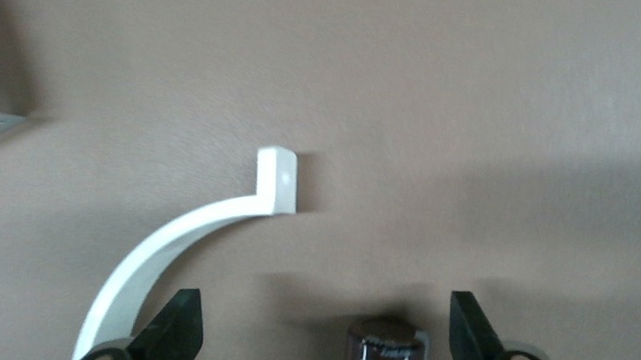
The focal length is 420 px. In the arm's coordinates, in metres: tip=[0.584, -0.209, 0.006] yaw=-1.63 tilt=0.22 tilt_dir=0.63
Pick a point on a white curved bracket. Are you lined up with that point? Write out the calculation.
White curved bracket: at (110, 319)
Spot straight below the gripper: (331, 305)
Offset right in the picture: about -0.088 m
Offset up in the picture: about -0.002 m
Picture right, in the arm's axes = (cos(yaw), sin(yaw)) = (cos(-1.63), sin(-1.63)) = (-0.059, -0.998)
Picture up, in the arm's axes = (-sin(yaw), cos(yaw)) = (0.998, -0.059)
Move = offset right * picture right + offset up * picture up = -0.088 * (-0.059, -0.998) + (-0.002) * (0.998, -0.059) = (0.003, 0.088) m
Target = tip + move = (0.584, -0.209) + (0.003, 0.088) = (0.587, -0.121) m
Distance to move = sqrt(0.003^2 + 0.088^2) = 0.088 m
Lined up (within 0.02 m)? 0.088 >= 0.02, so no
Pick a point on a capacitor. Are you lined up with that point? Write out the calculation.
Capacitor: at (386, 348)
Spot straight below the gripper: (331, 305)
Offset right in the picture: about 0.024 m
Offset up in the picture: about -0.008 m
Picture right, in the arm's axes = (cos(yaw), sin(yaw)) = (cos(-1.63), sin(-1.63)) = (-0.059, -0.998)
Picture up, in the arm's axes = (-sin(yaw), cos(yaw)) = (0.998, -0.059)
Move = offset right * picture right + offset up * picture up = 0.024 * (-0.059, -0.998) + (-0.008) * (0.998, -0.059) = (-0.009, -0.023) m
Target = tip + move = (0.584, -0.209) + (-0.009, -0.023) = (0.575, -0.232) m
Distance to move = sqrt((-0.009)^2 + (-0.023)^2) = 0.025 m
Lined up (within 0.02 m)? 0.025 >= 0.02, so no
